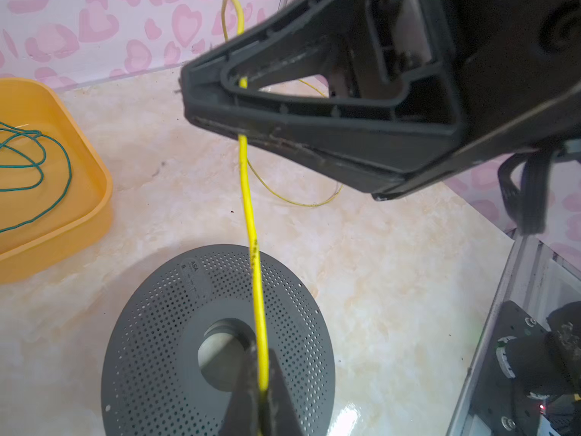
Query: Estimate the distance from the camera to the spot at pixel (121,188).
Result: 33.5 centimetres
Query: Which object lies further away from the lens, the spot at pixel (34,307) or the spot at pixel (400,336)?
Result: the spot at pixel (400,336)
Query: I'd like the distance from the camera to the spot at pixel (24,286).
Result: 23.9 centimetres
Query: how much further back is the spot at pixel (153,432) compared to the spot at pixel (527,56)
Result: 11.6 centimetres
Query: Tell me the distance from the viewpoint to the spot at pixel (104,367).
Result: 18.3 centimetres
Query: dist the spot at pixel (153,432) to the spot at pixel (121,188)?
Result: 28.1 centimetres
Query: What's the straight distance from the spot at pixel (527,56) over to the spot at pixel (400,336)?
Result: 37.2 centimetres
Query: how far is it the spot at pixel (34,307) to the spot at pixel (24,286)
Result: 2.7 centimetres
